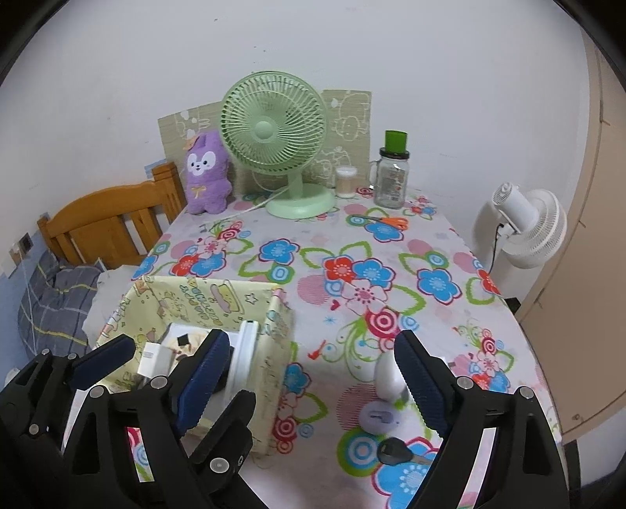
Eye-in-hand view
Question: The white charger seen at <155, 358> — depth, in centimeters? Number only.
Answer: 22.8

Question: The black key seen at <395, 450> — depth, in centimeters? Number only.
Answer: 17.9

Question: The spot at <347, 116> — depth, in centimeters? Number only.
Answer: 53.6

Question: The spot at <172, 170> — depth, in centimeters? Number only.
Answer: 57.5

